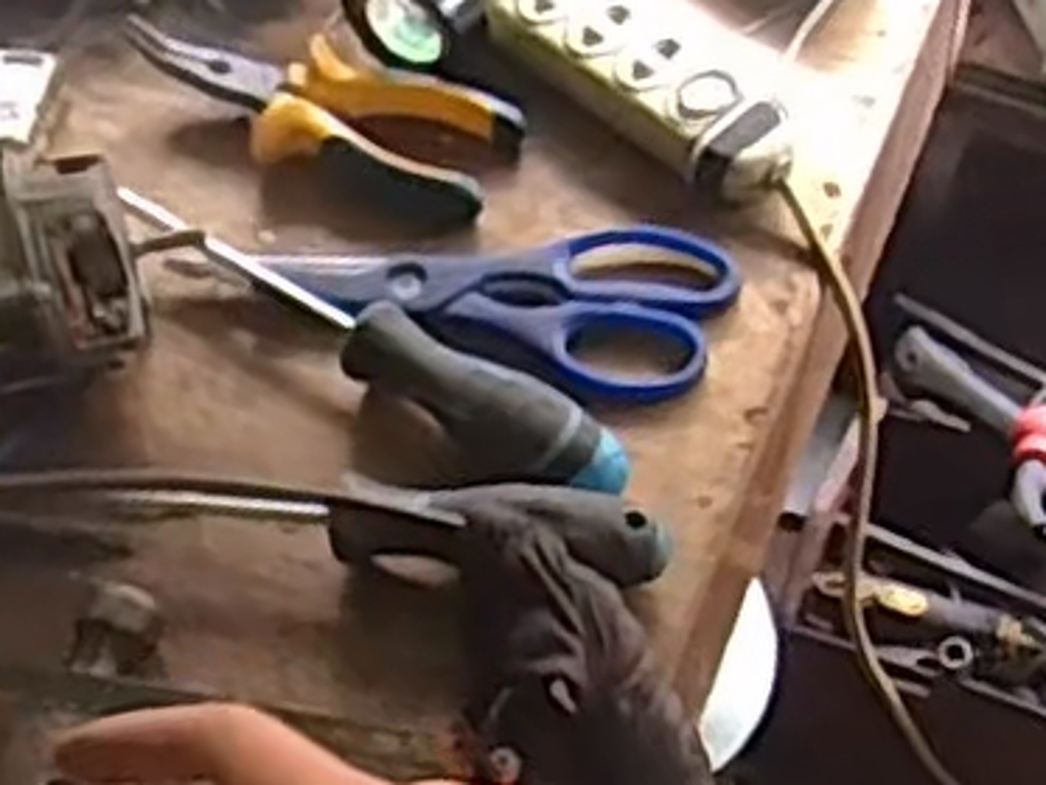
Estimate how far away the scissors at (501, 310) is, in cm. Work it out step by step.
Edges: (257, 270), (735, 270)
Real size across the line of sight ≈ 17.9 cm
Size in pixels = 735 - 257 = 478 px
Focal length ≈ 1750 px
Distance from the camera = focal length · real size / size in pixels = 1750 · 17.9 / 478 = 65.5 cm
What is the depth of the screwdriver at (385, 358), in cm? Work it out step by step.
Edges: (128, 213), (630, 480)
Real size across the line of sight ≈ 20.6 cm
Size in pixels = √((630 - 128)² + (480 - 213)²) = 569 px
Distance from the camera = focal length · real size / size in pixels = 1750 · 20.6 / 569 = 63.4 cm
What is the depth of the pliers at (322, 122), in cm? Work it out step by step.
Edges: (125, 25), (511, 149)
Real size across the line of sight ≈ 16.2 cm
Size in pixels = √((511 - 125)² + (149 - 25)²) = 405 px
Distance from the camera = focal length · real size / size in pixels = 1750 · 16.2 / 405 = 70.0 cm
